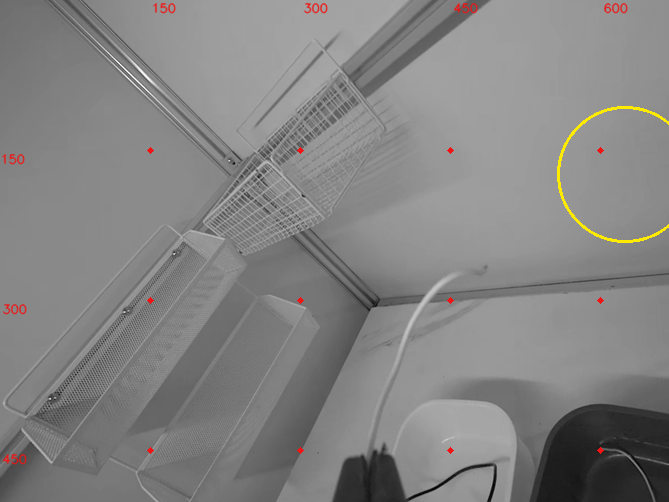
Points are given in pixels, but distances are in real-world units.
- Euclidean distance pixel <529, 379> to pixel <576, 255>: 17.0 centimetres
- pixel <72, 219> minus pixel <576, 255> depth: 14.2 centimetres
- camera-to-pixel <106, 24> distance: 65.7 centimetres
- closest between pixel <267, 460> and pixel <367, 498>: pixel <367, 498>
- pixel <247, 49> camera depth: 53.0 centimetres
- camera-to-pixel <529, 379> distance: 45.3 centimetres
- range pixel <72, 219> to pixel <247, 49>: 37.1 centimetres
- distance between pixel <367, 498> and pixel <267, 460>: 74.6 centimetres
